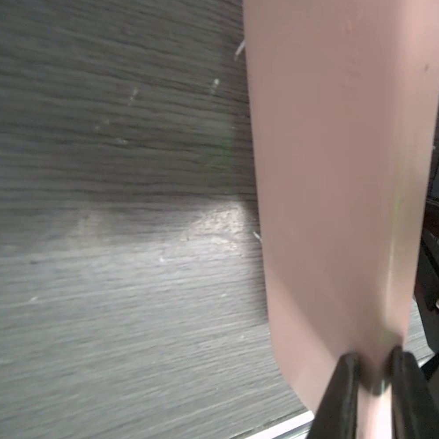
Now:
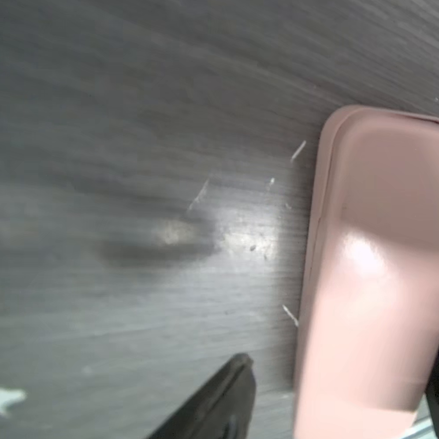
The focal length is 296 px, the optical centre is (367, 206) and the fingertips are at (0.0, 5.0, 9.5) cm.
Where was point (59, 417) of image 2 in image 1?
[15, 351]
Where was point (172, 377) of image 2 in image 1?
[138, 310]
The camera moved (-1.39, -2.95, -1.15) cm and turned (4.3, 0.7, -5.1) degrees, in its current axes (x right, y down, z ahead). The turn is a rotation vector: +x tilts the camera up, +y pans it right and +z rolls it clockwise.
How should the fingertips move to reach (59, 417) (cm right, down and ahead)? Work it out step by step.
Match in image 1: (15, 351)
Lens distortion: small
With the camera's turn undone = (15, 351) rotated by (-4.3, -0.7, 5.1) degrees = (-21, 348)
Parallax in x = -21 - 59 = -80 px
Pixels from centre = -21 - 367 = -388 px
Depth = (focal length * move right - pixels from centre * move ahead) / parallax = (296 * (-1.39) - (-388) * (-1.15)) / (-80) = (-411.44 - 446.2) / (-80) = -857.64 / (-80) = 10.7 cm
Right of the camera: about -11.2 cm
Down from the camera: about 7.2 cm
Offset = (right, down, depth) - fingertips = (-11.2, 7.2, 10.7) - (0.0, 5.0, 9.5) = (-11.2, 2.2, 1.2) cm
Between the fingers? no
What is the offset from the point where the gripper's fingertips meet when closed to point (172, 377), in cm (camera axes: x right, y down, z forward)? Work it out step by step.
Match in image 1: (138, 310)
Lens distortion: small
With the camera's turn undone = (138, 310) rotated by (-4.3, -0.7, 5.1) degrees = (116, 315)
Parallax in y = 315 - 377 = -62 px
Pixels from centre = 315 - 206 = 109 px
Depth = (focal length * move down - pixels from centre * move ahead) / parallax = (296 * (-2.95) - 109 * (-1.15)) / (-62) = (-873.2 - (-125.35)) / (-62) = -747.85 / (-62) = 12.1 cm
Right of the camera: about -8.0 cm
Down from the camera: about 6.6 cm
Offset = (right, down, depth) - fingertips = (-8.0, 6.6, 12.1) - (0.0, 5.0, 9.5) = (-8.0, 1.6, 2.6) cm
Between the fingers? no
